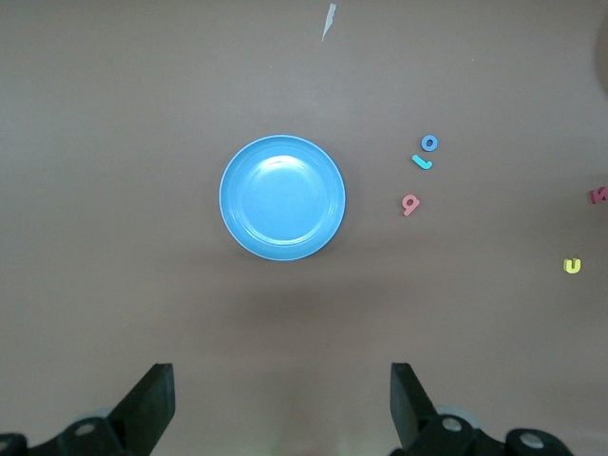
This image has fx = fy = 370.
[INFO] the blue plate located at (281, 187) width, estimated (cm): 20
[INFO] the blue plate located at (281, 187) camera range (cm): 59
